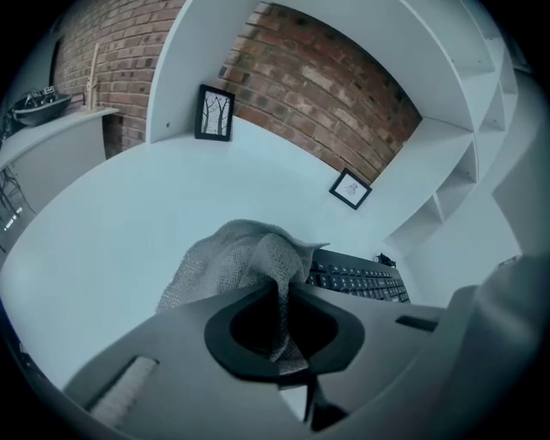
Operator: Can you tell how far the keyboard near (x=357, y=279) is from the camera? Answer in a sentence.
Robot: The camera is 171 mm from the keyboard near (x=357, y=279).
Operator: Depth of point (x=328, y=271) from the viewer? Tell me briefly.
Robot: Maybe 155 mm.
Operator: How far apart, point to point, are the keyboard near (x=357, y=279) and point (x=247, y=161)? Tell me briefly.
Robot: roughly 361 mm
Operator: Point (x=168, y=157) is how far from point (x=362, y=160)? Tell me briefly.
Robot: approx 670 mm
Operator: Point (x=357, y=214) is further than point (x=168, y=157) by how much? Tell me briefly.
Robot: 299 mm behind.
